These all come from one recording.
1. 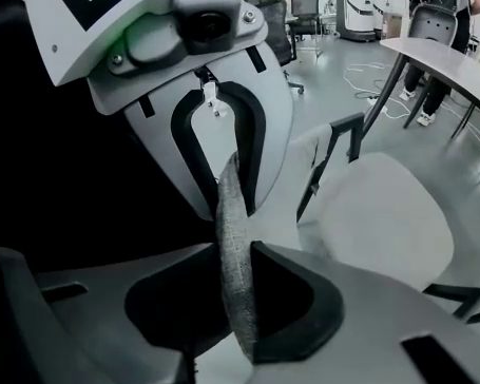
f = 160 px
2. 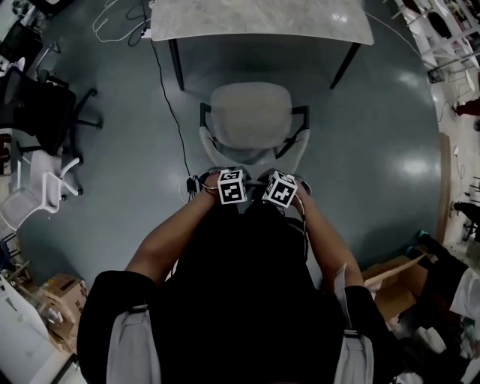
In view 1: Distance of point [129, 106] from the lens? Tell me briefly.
The estimated depth of point [129, 106] from the camera is 7.0cm.
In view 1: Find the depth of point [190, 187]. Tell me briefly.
The range from the camera to point [190, 187] is 10.2cm.
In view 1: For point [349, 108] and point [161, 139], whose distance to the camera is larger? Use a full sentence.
Between point [349, 108] and point [161, 139], the object deeper in the scene is point [349, 108].
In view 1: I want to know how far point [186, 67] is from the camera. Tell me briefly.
The photo places point [186, 67] at a depth of 6.8cm.
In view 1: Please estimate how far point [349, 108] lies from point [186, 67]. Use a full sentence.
A straight line from point [349, 108] to point [186, 67] would be 169.4cm long.
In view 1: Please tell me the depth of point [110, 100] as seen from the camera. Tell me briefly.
The z-distance from the camera to point [110, 100] is 6.6cm.
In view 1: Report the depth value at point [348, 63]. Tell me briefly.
Looking through the camera, point [348, 63] is about 157.8cm away.
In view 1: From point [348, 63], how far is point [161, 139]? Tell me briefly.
Point [348, 63] and point [161, 139] are 284.5cm apart.
